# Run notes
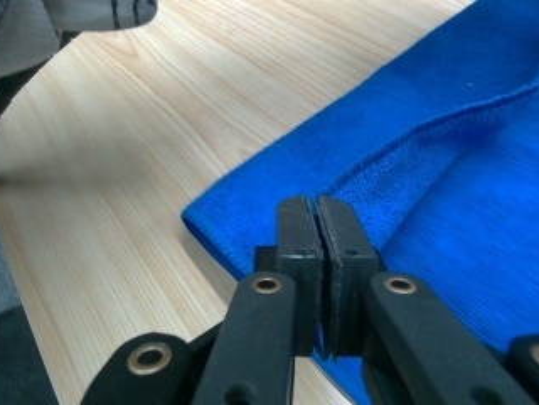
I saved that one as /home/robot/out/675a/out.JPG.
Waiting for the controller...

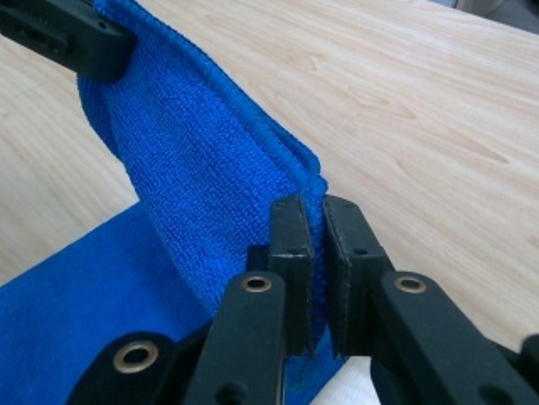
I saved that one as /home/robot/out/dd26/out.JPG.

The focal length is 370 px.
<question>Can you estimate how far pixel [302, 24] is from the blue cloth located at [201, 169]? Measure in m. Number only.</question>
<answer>0.319</answer>
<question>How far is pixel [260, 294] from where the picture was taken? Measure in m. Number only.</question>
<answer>0.067</answer>
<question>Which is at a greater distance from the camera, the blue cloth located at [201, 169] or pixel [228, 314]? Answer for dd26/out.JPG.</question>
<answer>blue cloth located at [201, 169]</answer>
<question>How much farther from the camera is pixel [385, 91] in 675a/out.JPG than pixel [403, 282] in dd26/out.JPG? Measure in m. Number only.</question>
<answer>0.149</answer>
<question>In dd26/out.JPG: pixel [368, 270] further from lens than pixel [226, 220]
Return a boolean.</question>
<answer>False</answer>
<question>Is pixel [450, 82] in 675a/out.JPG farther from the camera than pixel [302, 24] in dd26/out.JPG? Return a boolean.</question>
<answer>False</answer>
